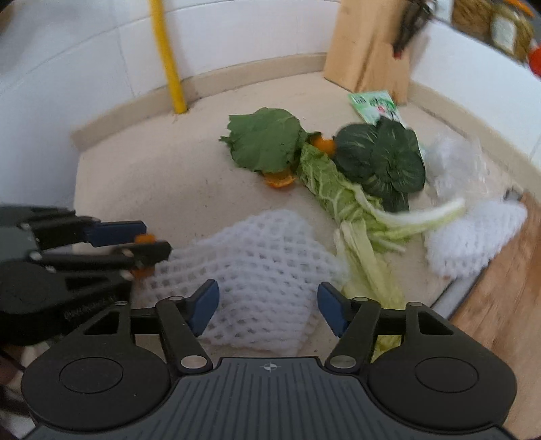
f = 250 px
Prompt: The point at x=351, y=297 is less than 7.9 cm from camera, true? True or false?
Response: false

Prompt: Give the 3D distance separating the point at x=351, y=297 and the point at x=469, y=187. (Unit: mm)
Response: 145 mm

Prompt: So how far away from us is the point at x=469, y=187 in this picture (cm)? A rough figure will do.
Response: 16 cm

